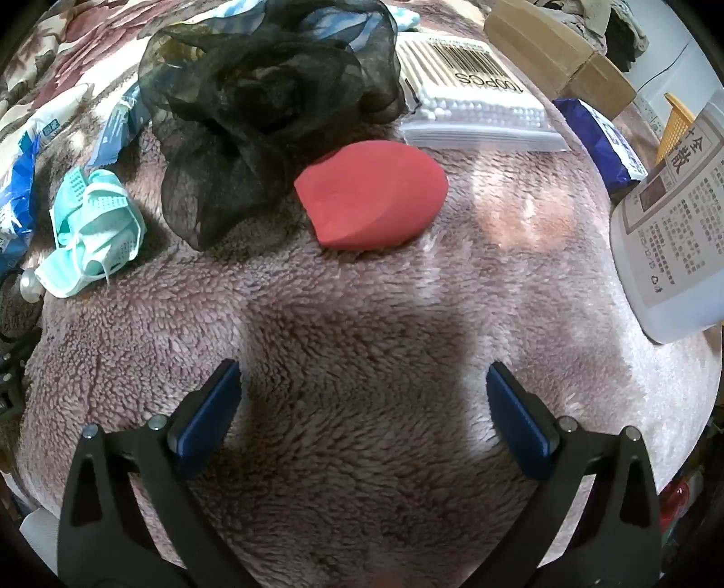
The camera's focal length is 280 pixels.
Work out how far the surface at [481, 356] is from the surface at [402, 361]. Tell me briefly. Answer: It's about 4.4 cm.
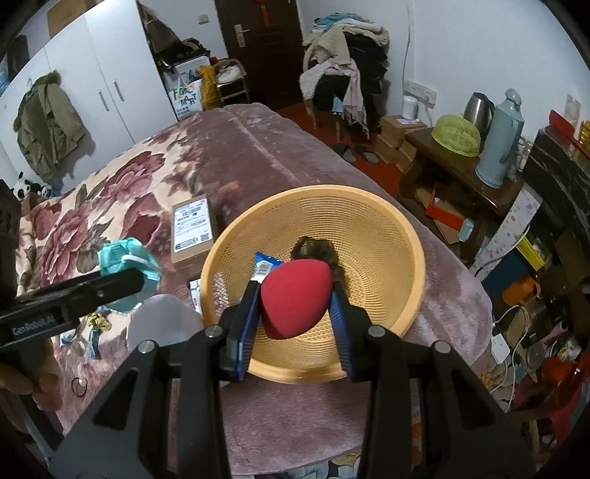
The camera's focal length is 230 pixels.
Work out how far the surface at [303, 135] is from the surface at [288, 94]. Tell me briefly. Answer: It's about 185.9 cm.
